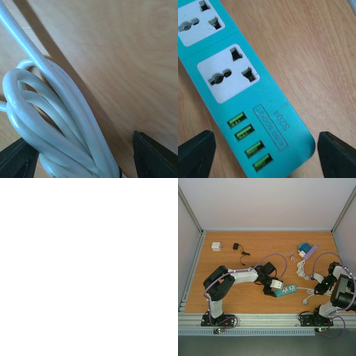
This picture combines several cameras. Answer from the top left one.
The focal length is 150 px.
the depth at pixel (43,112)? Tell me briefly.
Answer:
From the viewpoint of this photo, pixel (43,112) is 4.0in away.
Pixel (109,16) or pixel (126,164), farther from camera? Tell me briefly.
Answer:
Of pixel (109,16) and pixel (126,164), the one farther from the camera is pixel (126,164).
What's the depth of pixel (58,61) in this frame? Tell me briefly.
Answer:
In camera coordinates, pixel (58,61) has a depth of 3.6in.
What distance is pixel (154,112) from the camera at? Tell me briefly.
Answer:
The range from the camera to pixel (154,112) is 3.5in.
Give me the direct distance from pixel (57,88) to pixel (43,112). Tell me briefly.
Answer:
The actual distance between pixel (57,88) and pixel (43,112) is close to 1.3in.
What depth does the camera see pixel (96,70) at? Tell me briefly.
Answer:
The camera sees pixel (96,70) at a depth of 3.5in.
